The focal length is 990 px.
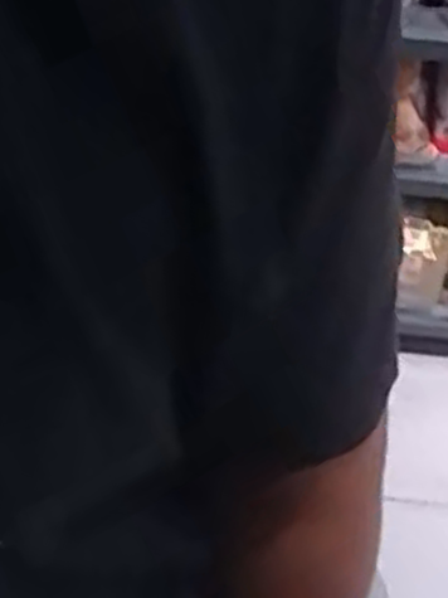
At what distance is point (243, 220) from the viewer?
0.292 metres

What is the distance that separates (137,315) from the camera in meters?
0.295

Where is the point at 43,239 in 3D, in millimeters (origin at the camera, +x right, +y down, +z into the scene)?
(-47, -16, 267)

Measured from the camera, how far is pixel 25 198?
0.264m

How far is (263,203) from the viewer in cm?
29.0

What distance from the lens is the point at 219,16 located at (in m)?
0.253

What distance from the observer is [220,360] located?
34.0cm

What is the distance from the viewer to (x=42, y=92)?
247 mm

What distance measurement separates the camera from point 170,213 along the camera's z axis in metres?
0.276

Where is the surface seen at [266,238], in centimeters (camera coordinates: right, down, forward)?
(1.3, -1.9, 30.4)

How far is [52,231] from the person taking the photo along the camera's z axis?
265 millimetres

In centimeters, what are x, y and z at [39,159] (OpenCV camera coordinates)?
(-4.6, -3.5, 25.6)
